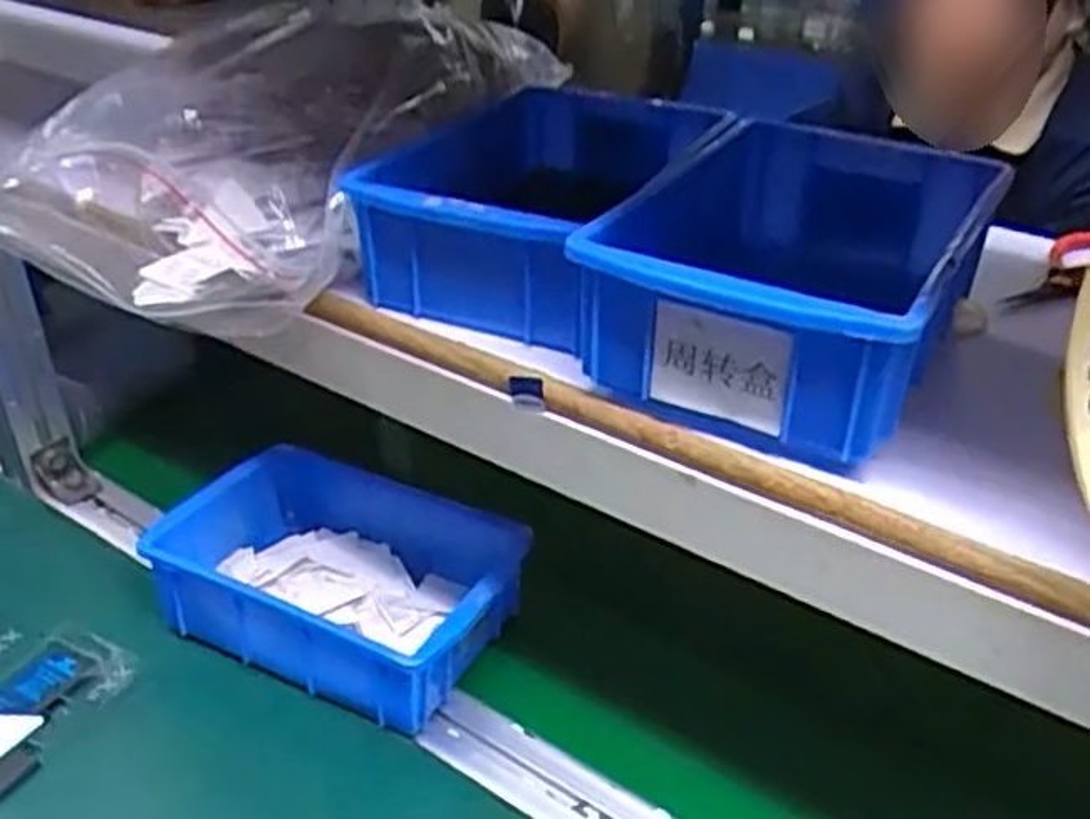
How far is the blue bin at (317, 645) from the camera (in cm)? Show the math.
Edges: (175, 506), (486, 646)
Physical size ≈ 20.9 cm
Size in pixels = √((486 − 175)² + (646 − 506)²) = 341 px
Focal length ≈ 1000 px
Depth = focal length × physical size ÷ size in pixels = 1000 × 20.9 ÷ 341 = 61.3 cm
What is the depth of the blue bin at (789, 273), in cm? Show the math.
Edges: (569, 235), (927, 358)
Physical size ≈ 16.3 cm
Size in pixels = √((927 − 569)² + (358 − 235)²) = 379 px
Depth = focal length × physical size ÷ size in pixels = 1000 × 16.3 ÷ 379 = 43.0 cm
